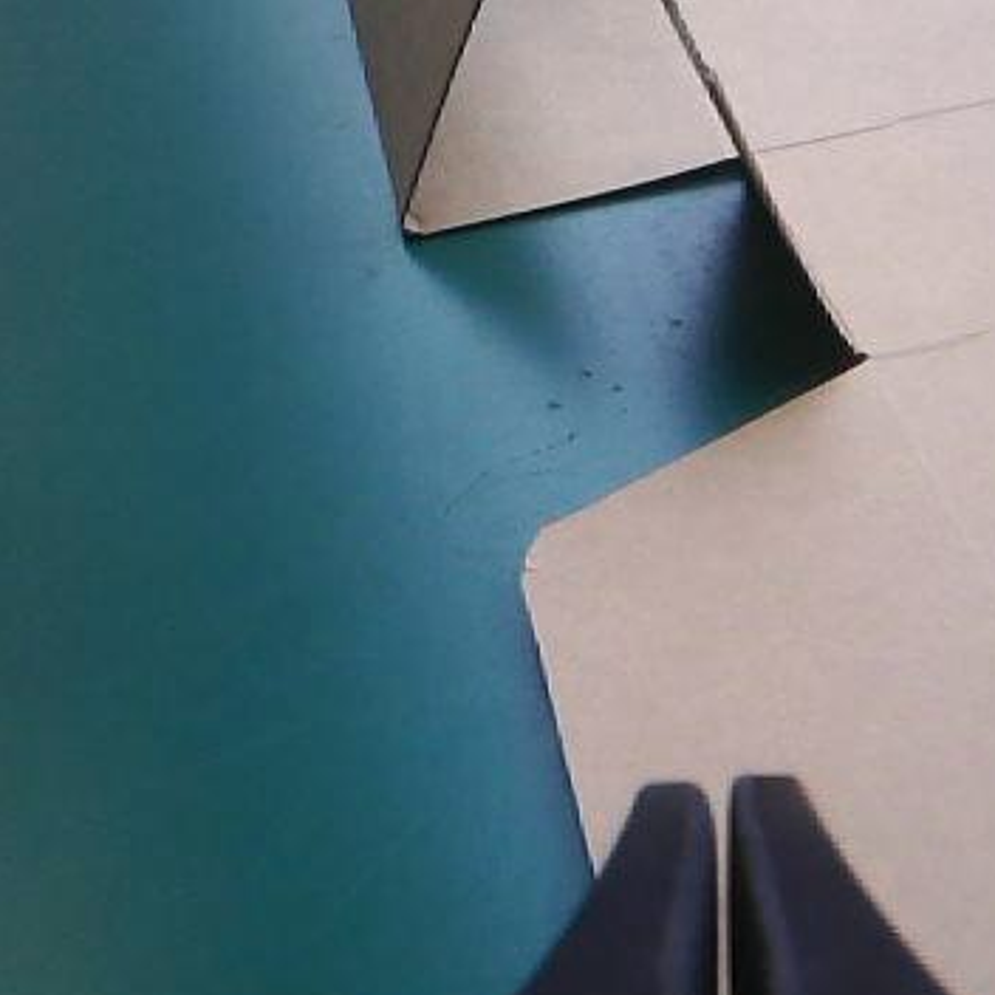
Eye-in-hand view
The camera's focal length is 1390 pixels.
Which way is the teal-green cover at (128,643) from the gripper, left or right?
left
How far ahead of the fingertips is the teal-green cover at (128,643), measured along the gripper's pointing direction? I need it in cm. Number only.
18.3
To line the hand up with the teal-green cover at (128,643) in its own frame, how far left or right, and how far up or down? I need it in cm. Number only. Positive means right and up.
[-12.9, -6.5]
